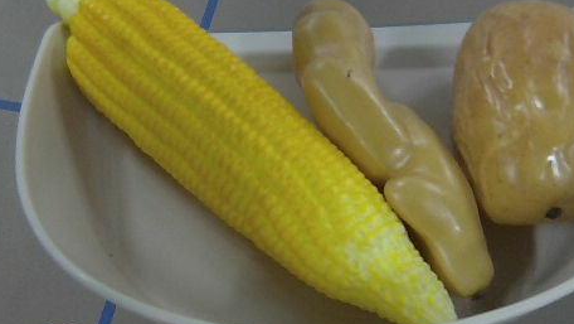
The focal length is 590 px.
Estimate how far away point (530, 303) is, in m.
0.148
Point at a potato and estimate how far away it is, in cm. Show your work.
Location: (538, 68)
Opposite edges: (537, 0), (537, 222)
Apparent size = 222 − 0 = 222 px
Physical size ≈ 6.9 cm
Depth = focal length × physical size ÷ apparent size = 590 × 6.9 ÷ 222 = 18.3 cm
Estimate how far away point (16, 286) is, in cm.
50.6
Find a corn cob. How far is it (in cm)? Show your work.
Location: (160, 77)
Opposite edges: (204, 203), (291, 104)
Apparent size = √((291 − 204)² + (203 − 104)²) = 132 px
Physical size ≈ 4.2 cm
Depth = focal length × physical size ÷ apparent size = 590 × 4.2 ÷ 132 = 18.8 cm
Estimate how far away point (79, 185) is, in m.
0.191
